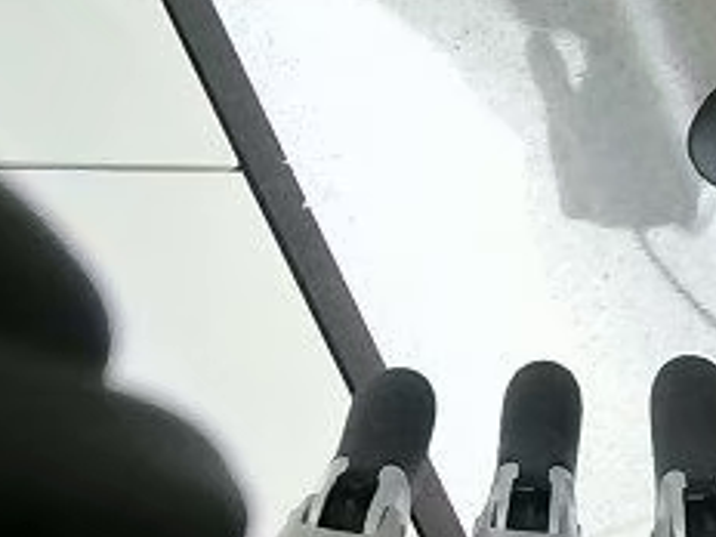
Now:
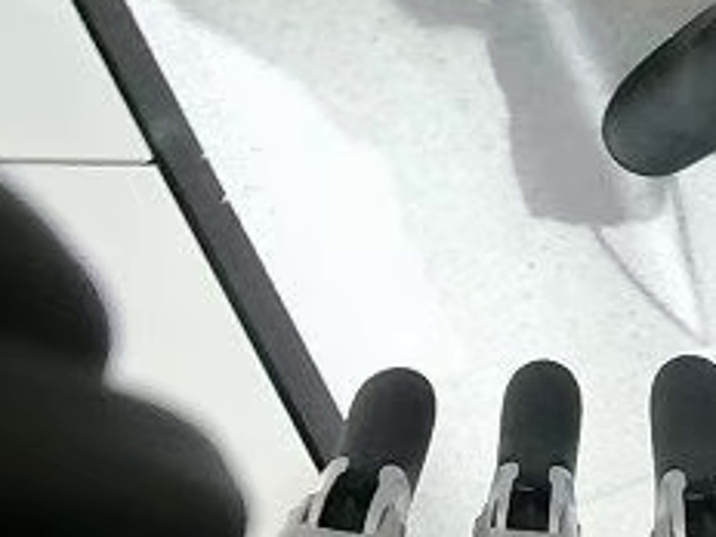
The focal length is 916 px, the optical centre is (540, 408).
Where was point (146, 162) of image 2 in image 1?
[231, 168]
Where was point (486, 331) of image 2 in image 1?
[560, 341]
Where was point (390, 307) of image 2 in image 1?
[468, 315]
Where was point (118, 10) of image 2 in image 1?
[206, 13]
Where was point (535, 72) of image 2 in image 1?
[619, 81]
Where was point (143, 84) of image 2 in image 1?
[229, 90]
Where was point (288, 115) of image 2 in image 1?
[370, 122]
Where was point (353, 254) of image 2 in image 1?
[430, 261]
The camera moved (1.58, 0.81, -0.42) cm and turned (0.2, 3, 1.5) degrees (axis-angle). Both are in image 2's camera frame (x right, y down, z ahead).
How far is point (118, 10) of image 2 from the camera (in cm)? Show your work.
Same point in image 1: (206, 13)
Lens distortion: small
Without the rotation = (206, 13) rotated by (-0.2, -3, -1.5) degrees = (141, 18)
Disparity in x = 141 - 118 = 23 px
Pixels from centre = 141 - 540 = -399 px
Depth = (focal length · move right - pixels from centre · move ahead) / disparity = (916 · 1.58 - (-399) · (-0.42)) / 23 = (1447.28 - 167.58) / 23 = 1279.7 / 23 = 55.6 cm
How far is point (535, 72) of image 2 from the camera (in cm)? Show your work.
Same point in image 1: (619, 81)
Lens distortion: small
Without the rotation = (619, 81) rotated by (-0.2, -3, -1.5) degrees = (562, 84)
Disparity in x = 562 - 535 = 27 px
Pixels from centre = 562 - 540 = 22 px
Depth = (focal length · move right - pixels from centre · move ahead) / disparity = (916 · 1.58 - 22 · (-0.42)) / 27 = (1447.28 - (-9.24)) / 27 = 1456.52 / 27 = 53.9 cm
